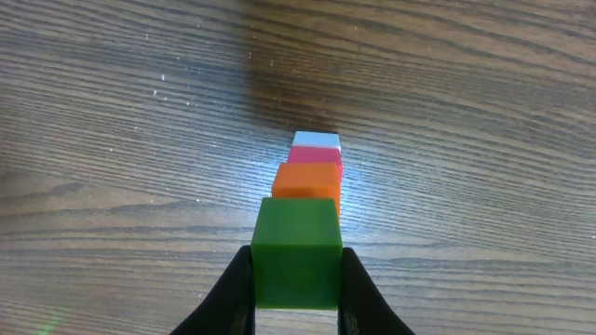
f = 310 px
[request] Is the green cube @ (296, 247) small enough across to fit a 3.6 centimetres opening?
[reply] yes
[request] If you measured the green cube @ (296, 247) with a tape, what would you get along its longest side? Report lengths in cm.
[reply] 3.5
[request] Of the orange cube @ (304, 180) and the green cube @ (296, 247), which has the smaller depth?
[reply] green cube
